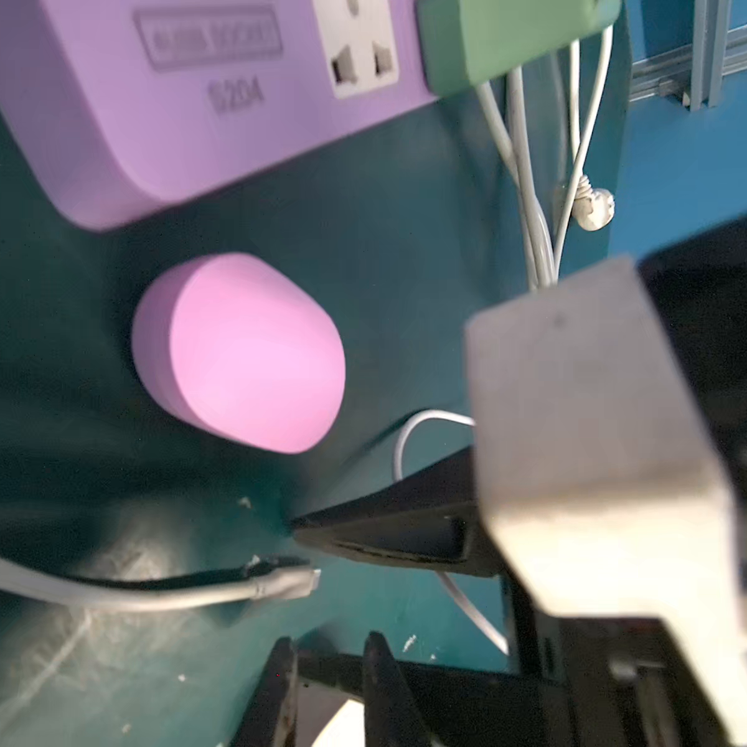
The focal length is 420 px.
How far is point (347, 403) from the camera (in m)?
0.17
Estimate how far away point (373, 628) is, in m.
0.21
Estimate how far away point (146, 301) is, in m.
0.10
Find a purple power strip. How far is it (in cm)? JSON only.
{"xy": [154, 99], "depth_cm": 7.0}
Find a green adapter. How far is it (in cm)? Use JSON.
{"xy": [478, 37], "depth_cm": 11.5}
